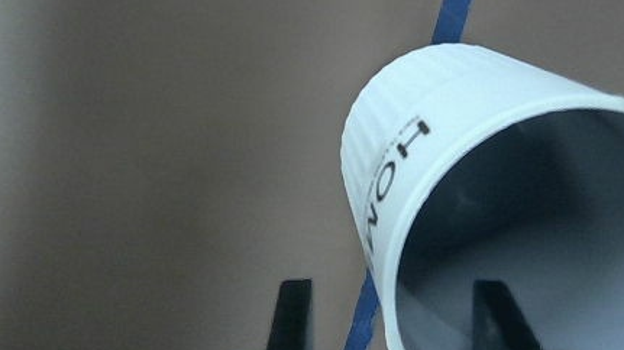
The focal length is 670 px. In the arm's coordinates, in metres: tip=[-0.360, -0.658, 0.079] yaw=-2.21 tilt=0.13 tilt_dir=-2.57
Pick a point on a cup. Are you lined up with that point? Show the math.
Cup: at (504, 187)
Where the gripper would land: (391, 322)
Offset right in the image ≈ 0.056 m
Offset up in the image ≈ 0.005 m
Image right, in the arm's axes = (cos(yaw), sin(yaw)) = (cos(-2.21), sin(-2.21)) = (-0.597, -0.803)
Image up, in the arm's axes = (-sin(yaw), cos(yaw)) = (0.803, -0.597)
Move = offset right × image right + offset up × image up = 0.056 × (-0.597, -0.803) + 0.005 × (0.803, -0.597) = (-0.029, -0.048) m
Goal = tip + move = (-0.360, -0.658) + (-0.029, -0.048) = (-0.389, -0.706) m
Distance to move = √((-0.029)² + (-0.048)²) = 0.056 m
Lined up (within 0.02 m)? 0.056 ≥ 0.02, so no
